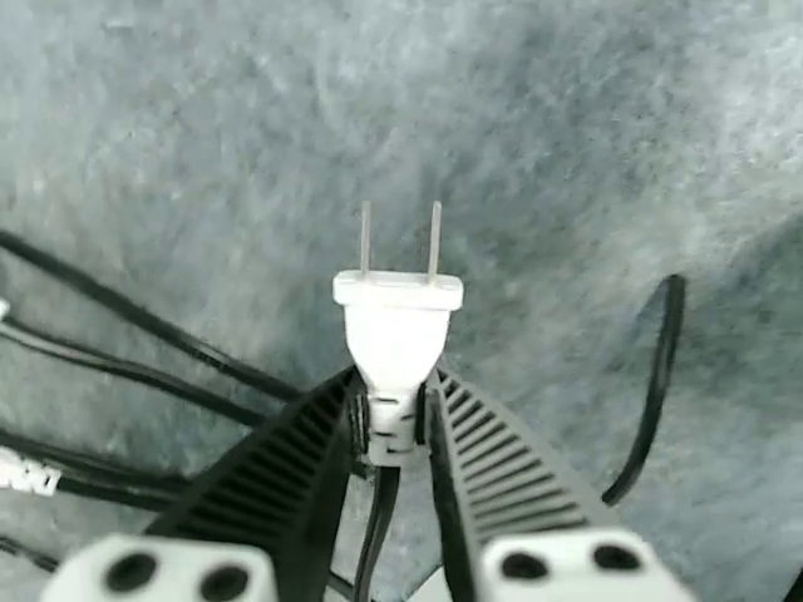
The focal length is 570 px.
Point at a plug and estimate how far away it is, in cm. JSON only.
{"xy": [398, 320], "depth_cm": 11.7}
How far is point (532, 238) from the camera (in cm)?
16.2
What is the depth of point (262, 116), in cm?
15.0
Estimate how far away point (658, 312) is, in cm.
17.1
